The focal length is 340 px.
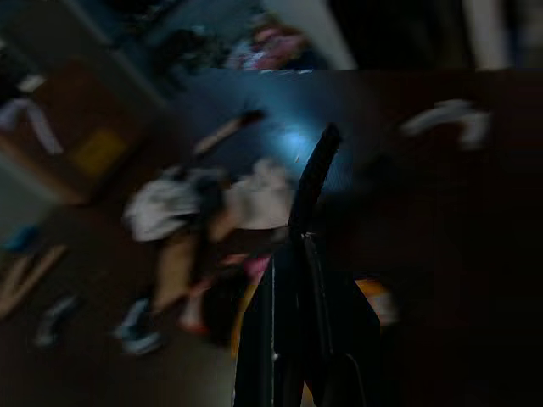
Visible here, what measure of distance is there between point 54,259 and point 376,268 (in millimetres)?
596

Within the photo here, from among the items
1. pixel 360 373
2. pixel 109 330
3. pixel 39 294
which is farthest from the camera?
pixel 39 294

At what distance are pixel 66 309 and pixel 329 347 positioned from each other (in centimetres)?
51.4

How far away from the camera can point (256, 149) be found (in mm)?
483

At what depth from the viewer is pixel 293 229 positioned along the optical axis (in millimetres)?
102

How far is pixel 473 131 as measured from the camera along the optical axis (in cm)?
29.3

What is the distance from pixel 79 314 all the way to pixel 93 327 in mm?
60

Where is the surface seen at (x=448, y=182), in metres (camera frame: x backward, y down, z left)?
(-0.271, -0.013, -0.140)

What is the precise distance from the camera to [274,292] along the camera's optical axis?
0.074 metres

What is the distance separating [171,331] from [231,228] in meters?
0.117

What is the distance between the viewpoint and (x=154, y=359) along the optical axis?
0.992 feet

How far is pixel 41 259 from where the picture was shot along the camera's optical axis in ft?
2.127

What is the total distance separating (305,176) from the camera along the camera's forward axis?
10.4 cm

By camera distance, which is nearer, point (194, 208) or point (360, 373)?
point (360, 373)

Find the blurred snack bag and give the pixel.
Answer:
(377, 301)

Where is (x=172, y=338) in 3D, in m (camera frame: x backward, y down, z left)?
(-0.306, 0.124, 0.089)

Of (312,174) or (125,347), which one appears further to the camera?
(125,347)

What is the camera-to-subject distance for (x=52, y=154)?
2.171 ft
